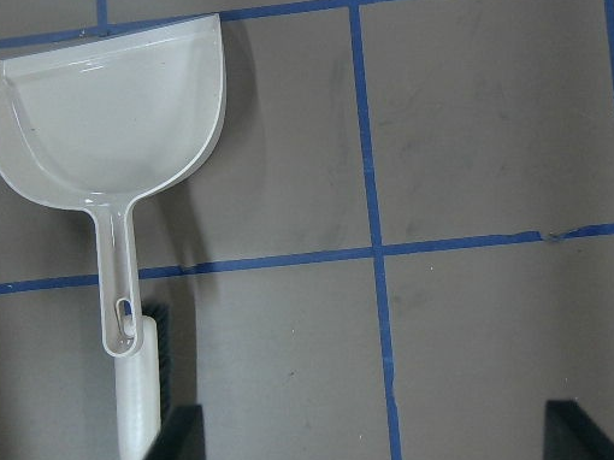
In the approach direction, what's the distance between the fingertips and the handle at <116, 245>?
31.0 centimetres

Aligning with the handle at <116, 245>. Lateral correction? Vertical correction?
19.6 centimetres to the left, then 0.1 centimetres up

